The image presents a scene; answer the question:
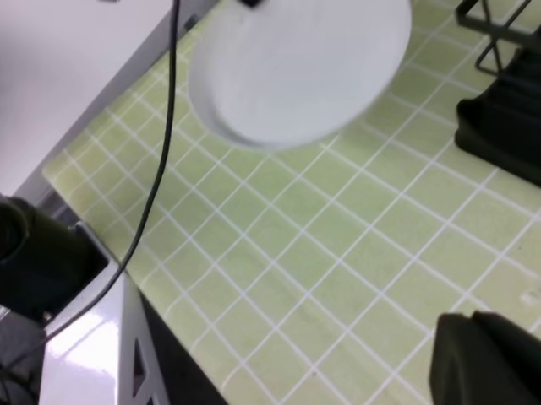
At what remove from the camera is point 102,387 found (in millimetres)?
494

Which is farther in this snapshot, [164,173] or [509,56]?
[164,173]

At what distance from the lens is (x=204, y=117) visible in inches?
19.24

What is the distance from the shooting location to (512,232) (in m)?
0.409

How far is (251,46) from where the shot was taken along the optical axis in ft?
1.647

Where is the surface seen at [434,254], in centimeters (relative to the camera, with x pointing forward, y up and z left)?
(42.6, -3.0, -14.3)

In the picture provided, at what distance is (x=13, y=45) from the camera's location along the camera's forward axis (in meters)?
0.908

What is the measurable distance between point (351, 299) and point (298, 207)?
11.1 cm

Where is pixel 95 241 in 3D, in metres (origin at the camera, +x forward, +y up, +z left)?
(0.583, -0.027, 0.187)

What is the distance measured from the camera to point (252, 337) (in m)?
0.459

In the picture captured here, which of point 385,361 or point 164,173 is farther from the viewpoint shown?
point 164,173

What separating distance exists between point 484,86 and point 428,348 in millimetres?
251

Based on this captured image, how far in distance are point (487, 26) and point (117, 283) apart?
408 mm

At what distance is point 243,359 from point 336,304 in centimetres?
9.6

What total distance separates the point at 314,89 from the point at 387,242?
0.490 feet

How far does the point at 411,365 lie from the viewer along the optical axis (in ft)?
1.291

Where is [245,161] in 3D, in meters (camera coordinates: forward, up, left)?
(0.559, 0.061, 0.017)

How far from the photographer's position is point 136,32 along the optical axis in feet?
2.497

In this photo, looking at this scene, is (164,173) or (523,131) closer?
(523,131)

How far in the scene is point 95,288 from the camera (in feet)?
1.801

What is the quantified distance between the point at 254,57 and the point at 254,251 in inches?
7.37
